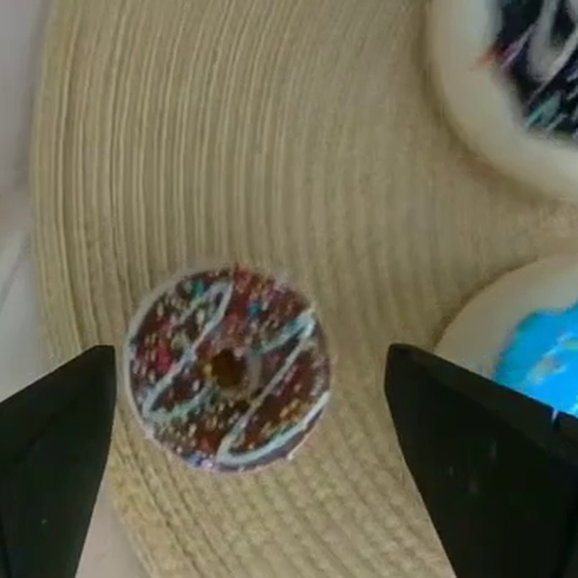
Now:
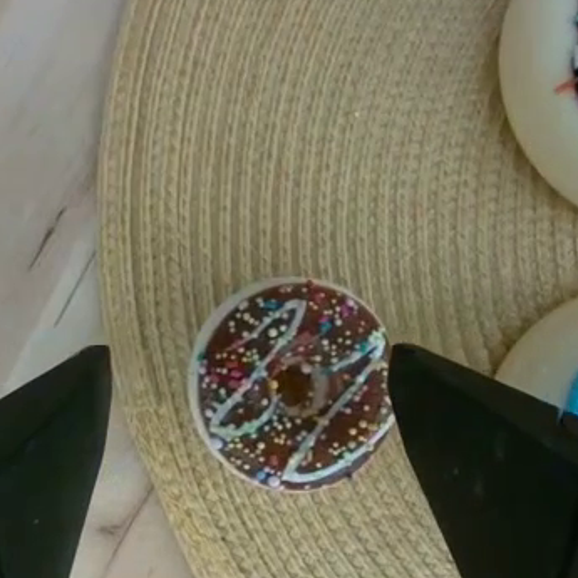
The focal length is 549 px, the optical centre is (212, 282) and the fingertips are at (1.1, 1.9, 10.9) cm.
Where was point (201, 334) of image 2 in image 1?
[134, 320]
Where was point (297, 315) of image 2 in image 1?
[224, 299]
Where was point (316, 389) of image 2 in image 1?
[250, 372]
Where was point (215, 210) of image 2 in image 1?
[148, 196]
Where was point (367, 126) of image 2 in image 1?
[299, 111]
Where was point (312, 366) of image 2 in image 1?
[243, 348]
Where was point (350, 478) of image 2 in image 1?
[286, 458]
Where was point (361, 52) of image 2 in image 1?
[288, 41]
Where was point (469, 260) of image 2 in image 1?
[406, 239]
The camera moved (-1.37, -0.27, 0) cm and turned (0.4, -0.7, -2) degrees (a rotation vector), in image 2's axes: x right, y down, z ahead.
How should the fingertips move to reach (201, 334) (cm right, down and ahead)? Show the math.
Same point in image 1: (134, 320)
Lens distortion: small
Without the rotation = (134, 320) rotated by (-0.4, 0.7, 2) degrees = (139, 321)
Disparity in x = 139 - 201 = -62 px
Pixels from centre = 139 - 212 = -73 px
Depth = (focal length * move right - pixels from centre * move ahead) / disparity = (549 * (-1.37) - (-73) * 0) / (-62) = (-752.13 - 0) / (-62) = -752.13 / (-62) = 12.1 cm
Right of the camera = (x - centre x) * depth / focal length = (201 - 212) * 12.1 / 549 = -0.2 cm
Down from the camera = (y - centre y) * depth / focal length = (334 - 282) * 12.1 / 549 = 1.1 cm
From the fingertips = (right, down, depth) - fingertips = (-0.2, 1.1, 12.1) - (1.1, 1.9, 10.9) = (-1.3, -0.8, 1.2) cm
Between the fingers? maybe
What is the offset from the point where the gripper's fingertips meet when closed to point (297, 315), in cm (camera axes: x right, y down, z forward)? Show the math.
Same point in image 1: (224, 299)
Lens distortion: small
Without the rotation = (224, 299) rotated by (-0.4, 0.7, 2) degrees = (230, 303)
Disparity in x = 230 - 297 = -67 px
Pixels from centre = 230 - 212 = 18 px
Depth = (focal length * move right - pixels from centre * move ahead) / disparity = (549 * (-1.37) - 18 * 0) / (-67) = (-752.13 - 0) / (-67) = -752.13 / (-67) = 11.2 cm
Right of the camera = (x - centre x) * depth / focal length = (297 - 212) * 11.2 / 549 = 1.7 cm
Down from the camera = (y - centre y) * depth / focal length = (315 - 282) * 11.2 / 549 = 0.7 cm
From the fingertips = (right, down, depth) - fingertips = (1.7, 0.7, 11.2) - (1.1, 1.9, 10.9) = (0.6, -1.2, 0.3) cm
Between the fingers? maybe
